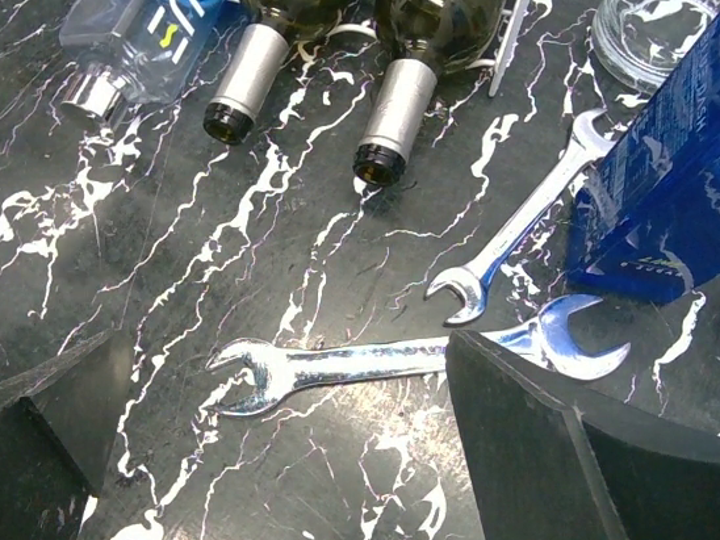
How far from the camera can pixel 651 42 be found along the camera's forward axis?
1.273ft

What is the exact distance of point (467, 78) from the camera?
1.264 ft

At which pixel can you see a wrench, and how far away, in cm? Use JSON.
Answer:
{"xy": [396, 363], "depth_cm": 31.6}

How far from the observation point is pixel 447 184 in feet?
1.176

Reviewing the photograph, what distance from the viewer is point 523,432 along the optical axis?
0.104m

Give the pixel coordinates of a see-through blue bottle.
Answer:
(150, 12)

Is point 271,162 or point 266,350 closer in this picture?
point 266,350

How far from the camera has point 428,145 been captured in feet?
1.208

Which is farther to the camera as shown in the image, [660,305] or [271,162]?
[271,162]

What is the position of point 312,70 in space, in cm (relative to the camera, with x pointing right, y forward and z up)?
(-3.4, 38.7, 13.7)

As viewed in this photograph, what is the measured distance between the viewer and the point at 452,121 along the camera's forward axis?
1.226 ft

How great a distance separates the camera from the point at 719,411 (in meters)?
0.316

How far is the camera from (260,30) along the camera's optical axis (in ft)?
1.082

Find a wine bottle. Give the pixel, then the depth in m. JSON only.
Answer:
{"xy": [276, 24], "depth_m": 0.336}

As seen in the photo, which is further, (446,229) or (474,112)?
(474,112)

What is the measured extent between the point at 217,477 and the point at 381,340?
11.6 cm

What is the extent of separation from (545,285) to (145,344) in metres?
0.233

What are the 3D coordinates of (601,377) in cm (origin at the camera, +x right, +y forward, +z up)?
(12.6, 31.7, -5.7)

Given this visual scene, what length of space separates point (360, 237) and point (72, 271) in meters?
0.179

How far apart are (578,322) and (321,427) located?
15.1 centimetres
